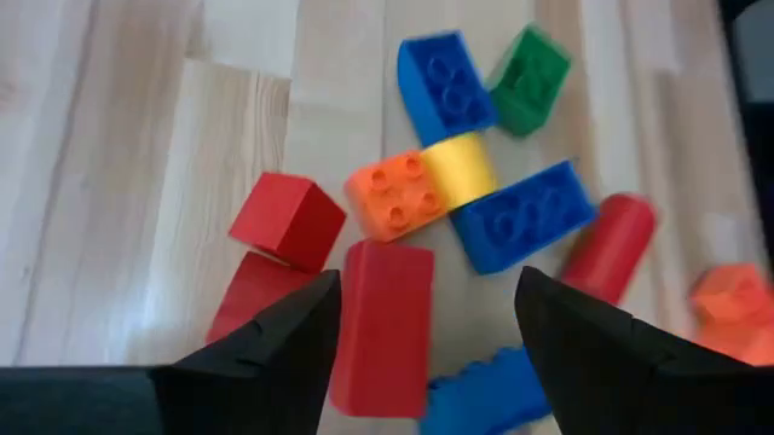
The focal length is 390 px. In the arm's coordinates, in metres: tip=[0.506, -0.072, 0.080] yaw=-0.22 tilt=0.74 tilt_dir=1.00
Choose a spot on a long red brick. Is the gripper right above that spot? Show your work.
Long red brick: pixel (381, 325)
Spot straight below the gripper: (390, 304)
Gap right in the picture ≈ -0.003 m
Gap up in the picture ≈ -0.008 m
Picture right, in the arm's axes = (cos(yaw), sin(yaw)) = (cos(-0.22), sin(-0.22)) = (0.976, -0.218)
Picture up, in the arm's axes = (-sin(yaw), cos(yaw)) = (0.218, 0.976)
Move = gap right · picture right + gap up · picture up = -0.003 · (0.976, -0.218) + (-0.008) · (0.218, 0.976) = (-0.005, -0.007) m
Target = tip + move = (0.506, -0.072) + (-0.005, -0.007) = (0.501, -0.079) m
Length of the move = √((-0.005)² + (-0.007)²) = 0.009 m
Lined up (within 0.02 m)? 0.009 < 0.02, so yes
